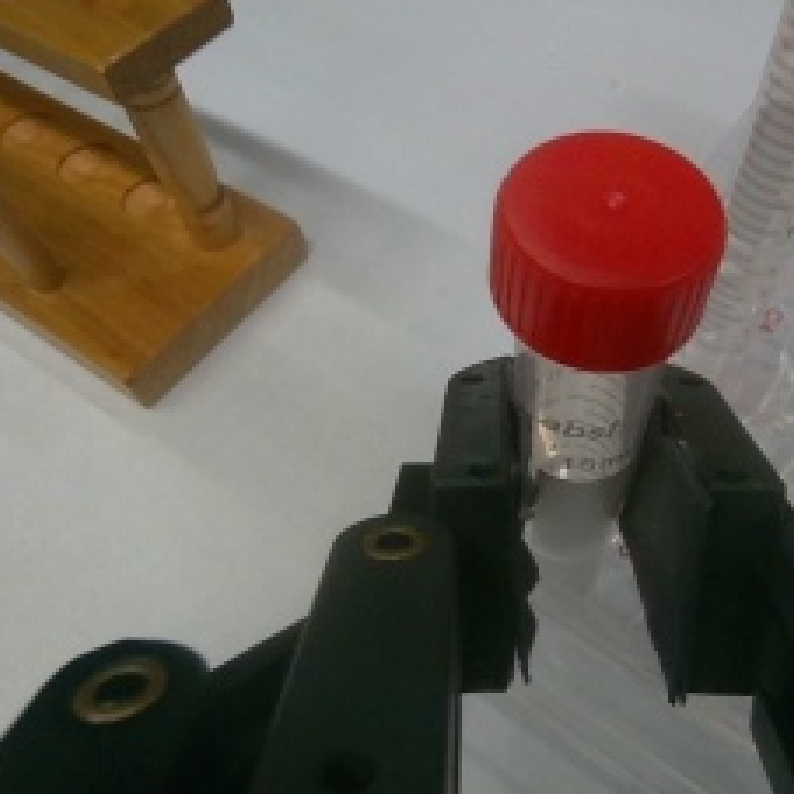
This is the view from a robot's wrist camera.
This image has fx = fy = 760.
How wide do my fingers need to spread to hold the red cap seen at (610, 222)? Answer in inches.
0.6 in
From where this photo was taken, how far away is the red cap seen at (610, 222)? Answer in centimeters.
5.4 cm
